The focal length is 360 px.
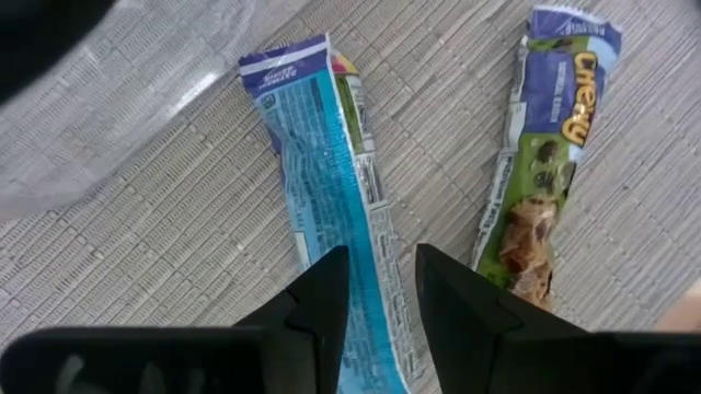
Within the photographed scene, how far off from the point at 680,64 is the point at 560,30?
7.1cm

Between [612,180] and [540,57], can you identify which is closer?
[540,57]

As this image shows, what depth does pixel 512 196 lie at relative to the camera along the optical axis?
13.5cm

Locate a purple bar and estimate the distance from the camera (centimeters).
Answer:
(543,164), 13.0 centimeters

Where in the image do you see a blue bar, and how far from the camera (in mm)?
(328, 187), 118 mm

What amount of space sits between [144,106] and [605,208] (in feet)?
0.634

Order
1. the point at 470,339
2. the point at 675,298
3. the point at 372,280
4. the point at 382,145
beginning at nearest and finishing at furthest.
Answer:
the point at 470,339 → the point at 372,280 → the point at 382,145 → the point at 675,298

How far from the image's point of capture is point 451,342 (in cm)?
7.7

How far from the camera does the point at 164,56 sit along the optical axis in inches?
5.01

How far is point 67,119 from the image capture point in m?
0.125

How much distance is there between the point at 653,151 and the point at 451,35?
4.18 inches

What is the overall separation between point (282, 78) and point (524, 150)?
92 millimetres

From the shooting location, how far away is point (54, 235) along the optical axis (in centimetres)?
12.6

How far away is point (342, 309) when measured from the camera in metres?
0.087

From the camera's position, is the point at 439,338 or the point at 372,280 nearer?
the point at 439,338

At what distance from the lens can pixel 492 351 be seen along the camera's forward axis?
2.34 inches

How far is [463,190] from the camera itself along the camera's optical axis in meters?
0.146

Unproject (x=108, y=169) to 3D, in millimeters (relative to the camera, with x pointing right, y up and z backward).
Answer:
(-89, 12, -127)

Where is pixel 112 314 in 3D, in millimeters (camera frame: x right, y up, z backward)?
(-89, -42, -130)
